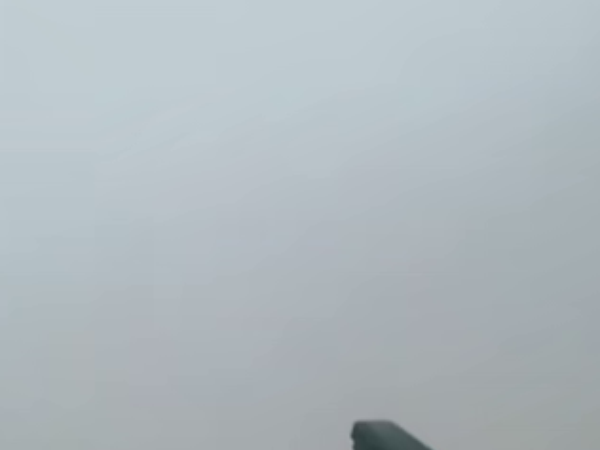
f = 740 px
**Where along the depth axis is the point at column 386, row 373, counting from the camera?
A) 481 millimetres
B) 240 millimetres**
A

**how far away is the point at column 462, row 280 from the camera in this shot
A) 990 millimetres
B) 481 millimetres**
B

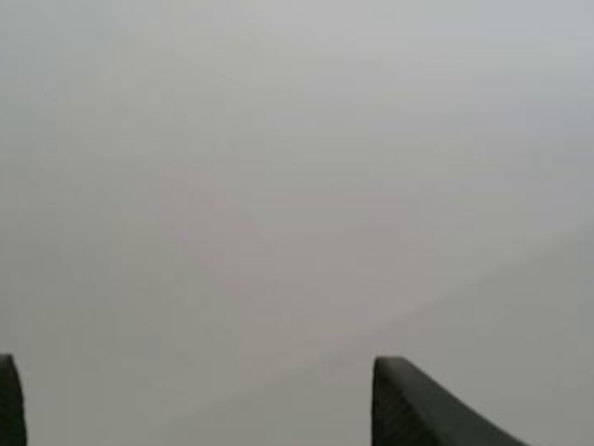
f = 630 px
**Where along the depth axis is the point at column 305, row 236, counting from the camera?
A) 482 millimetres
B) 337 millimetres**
B

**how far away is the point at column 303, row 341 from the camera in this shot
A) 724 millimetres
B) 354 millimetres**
B

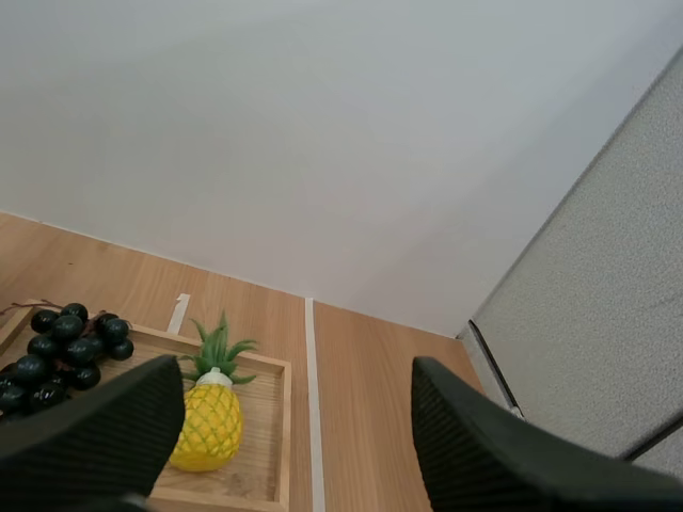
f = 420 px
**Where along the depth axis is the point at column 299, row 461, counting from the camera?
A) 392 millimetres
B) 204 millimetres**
A

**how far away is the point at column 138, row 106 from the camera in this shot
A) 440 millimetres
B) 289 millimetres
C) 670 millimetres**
A

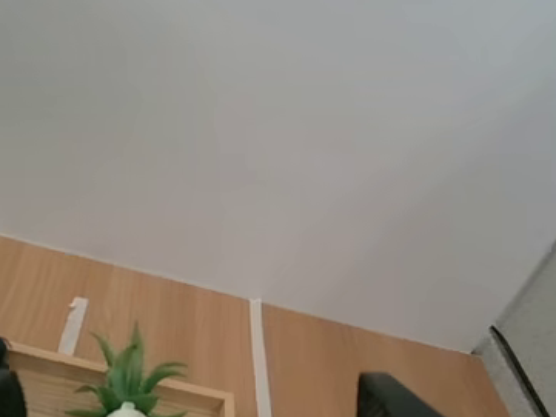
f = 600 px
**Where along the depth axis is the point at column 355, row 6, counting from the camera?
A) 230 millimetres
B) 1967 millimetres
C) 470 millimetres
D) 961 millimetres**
C

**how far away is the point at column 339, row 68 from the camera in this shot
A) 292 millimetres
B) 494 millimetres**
B

